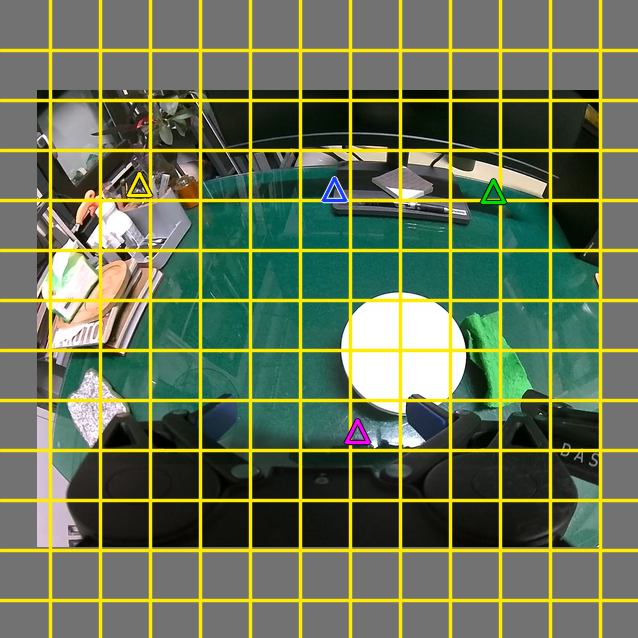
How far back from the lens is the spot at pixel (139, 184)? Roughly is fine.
around 32 cm
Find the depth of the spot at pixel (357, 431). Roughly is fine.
around 25 cm
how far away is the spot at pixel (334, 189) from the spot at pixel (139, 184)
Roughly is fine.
around 36 cm
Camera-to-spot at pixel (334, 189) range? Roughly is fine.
around 43 cm
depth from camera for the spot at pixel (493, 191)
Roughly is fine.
around 41 cm
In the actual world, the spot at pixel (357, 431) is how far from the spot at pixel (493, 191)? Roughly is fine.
around 54 cm
